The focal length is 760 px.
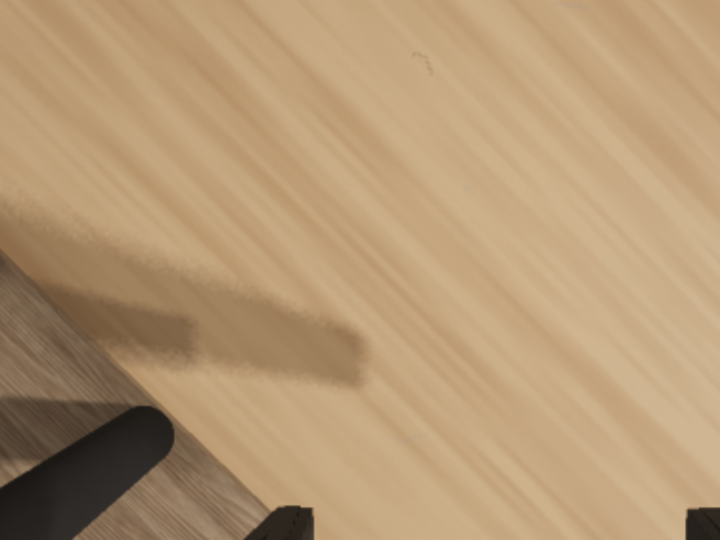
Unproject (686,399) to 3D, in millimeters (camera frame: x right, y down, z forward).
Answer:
(80, 31, 180)

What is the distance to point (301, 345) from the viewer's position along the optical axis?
0.186m

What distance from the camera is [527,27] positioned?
0.586 feet

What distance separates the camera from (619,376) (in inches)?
7.12

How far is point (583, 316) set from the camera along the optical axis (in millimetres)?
181

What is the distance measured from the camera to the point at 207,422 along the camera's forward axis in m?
0.189

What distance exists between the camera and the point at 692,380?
0.589 feet

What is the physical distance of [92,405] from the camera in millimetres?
1154

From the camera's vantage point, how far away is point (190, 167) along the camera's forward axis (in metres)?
0.186

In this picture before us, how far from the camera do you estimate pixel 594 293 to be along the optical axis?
18.0 centimetres

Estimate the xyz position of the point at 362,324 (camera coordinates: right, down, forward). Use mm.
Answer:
(1, 13, 185)

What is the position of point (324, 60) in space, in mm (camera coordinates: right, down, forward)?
(-8, -49, 183)
